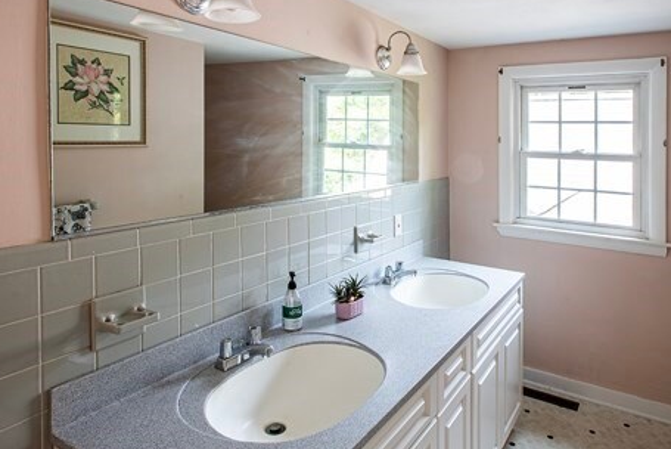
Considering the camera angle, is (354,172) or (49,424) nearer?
(49,424)

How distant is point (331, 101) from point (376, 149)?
1.44 feet

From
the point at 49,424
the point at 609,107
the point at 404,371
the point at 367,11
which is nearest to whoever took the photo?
the point at 49,424

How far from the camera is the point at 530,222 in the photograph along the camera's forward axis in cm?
300

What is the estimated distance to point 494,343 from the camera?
2082mm

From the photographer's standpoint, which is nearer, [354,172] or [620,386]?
[354,172]

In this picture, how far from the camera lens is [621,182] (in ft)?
8.88

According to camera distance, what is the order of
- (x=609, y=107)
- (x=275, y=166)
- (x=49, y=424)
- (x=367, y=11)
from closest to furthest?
(x=49, y=424)
(x=275, y=166)
(x=367, y=11)
(x=609, y=107)

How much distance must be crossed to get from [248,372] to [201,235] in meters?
0.44

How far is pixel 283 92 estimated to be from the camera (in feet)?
5.97

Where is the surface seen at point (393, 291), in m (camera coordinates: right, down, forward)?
(0.27, 0.31, 2.26)

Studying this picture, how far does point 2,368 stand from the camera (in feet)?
3.52

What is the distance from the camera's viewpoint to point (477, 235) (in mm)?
3117

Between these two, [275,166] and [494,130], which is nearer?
[275,166]

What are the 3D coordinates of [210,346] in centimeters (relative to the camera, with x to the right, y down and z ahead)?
(-39, 38, 153)

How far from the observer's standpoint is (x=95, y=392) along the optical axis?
123cm

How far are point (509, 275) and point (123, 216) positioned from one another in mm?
1859

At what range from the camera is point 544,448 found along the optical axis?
240cm

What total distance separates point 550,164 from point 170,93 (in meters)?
2.34

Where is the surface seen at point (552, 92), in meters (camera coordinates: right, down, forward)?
(1.32, -0.80, 2.85)

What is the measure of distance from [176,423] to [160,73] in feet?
3.07

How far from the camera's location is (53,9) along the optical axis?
1.12 metres

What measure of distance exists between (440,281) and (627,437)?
4.19 ft
